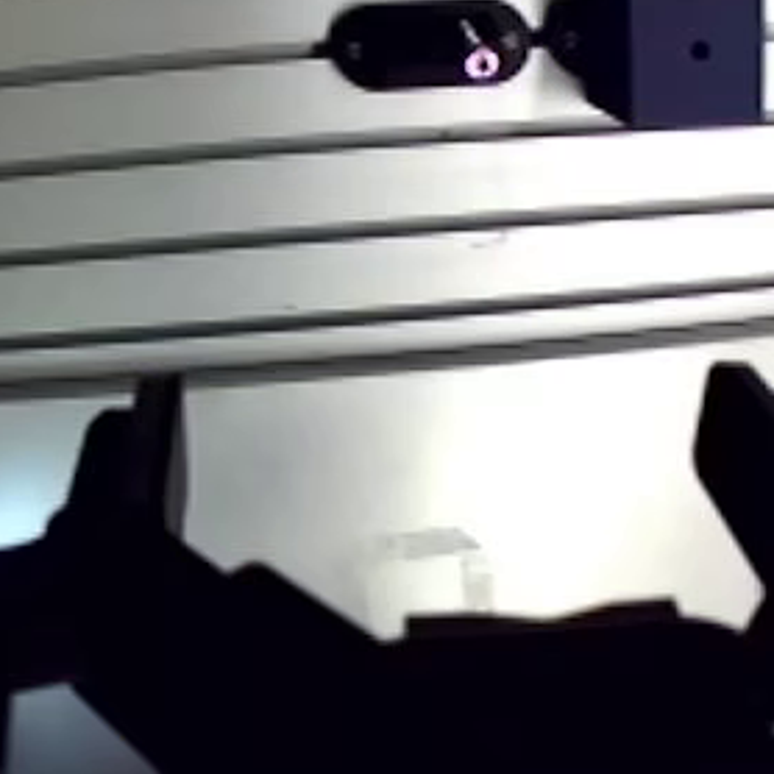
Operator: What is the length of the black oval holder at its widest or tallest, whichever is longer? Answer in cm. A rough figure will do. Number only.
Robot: 12
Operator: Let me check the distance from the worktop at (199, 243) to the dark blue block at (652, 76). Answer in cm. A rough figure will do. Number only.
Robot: 26
